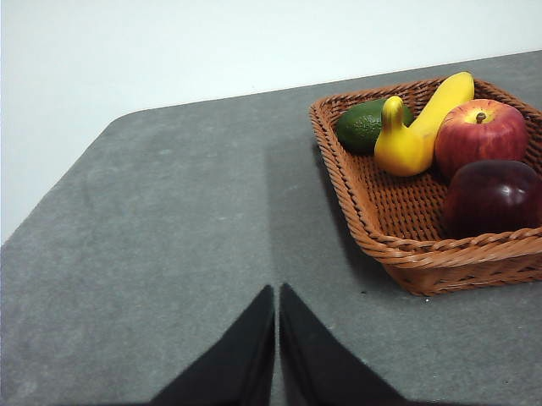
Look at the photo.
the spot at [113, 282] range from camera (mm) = 325
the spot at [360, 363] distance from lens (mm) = 78
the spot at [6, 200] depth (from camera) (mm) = 782
